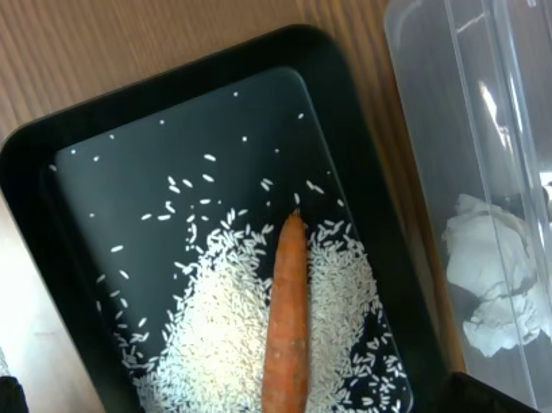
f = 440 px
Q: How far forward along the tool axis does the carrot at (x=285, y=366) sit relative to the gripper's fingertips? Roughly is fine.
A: Approx. 13 centimeters.
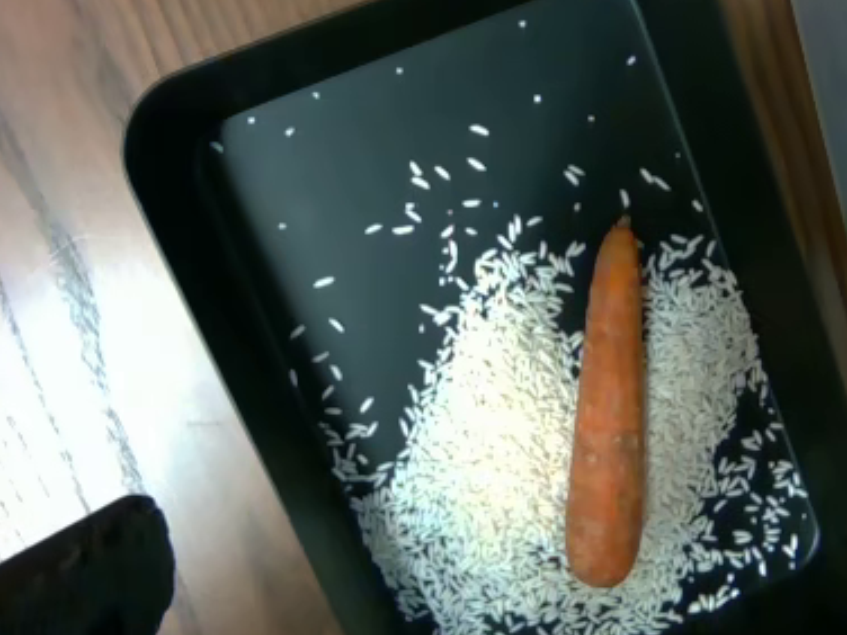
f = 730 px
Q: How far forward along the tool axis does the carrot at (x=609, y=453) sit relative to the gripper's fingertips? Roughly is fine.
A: Approx. 13 centimeters.
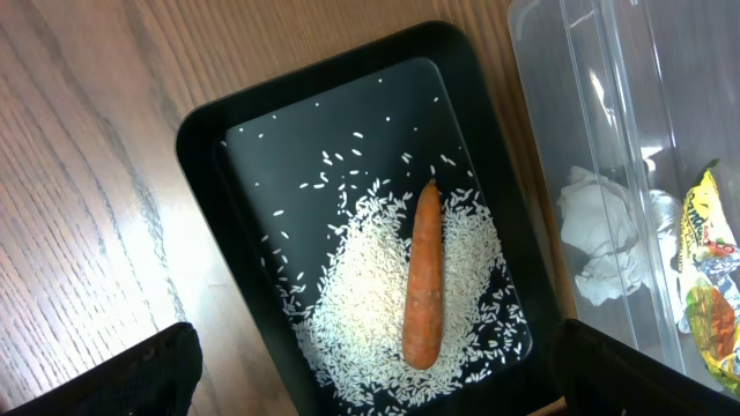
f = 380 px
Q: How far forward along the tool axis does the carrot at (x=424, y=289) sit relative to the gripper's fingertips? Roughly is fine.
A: Approx. 13 centimeters.
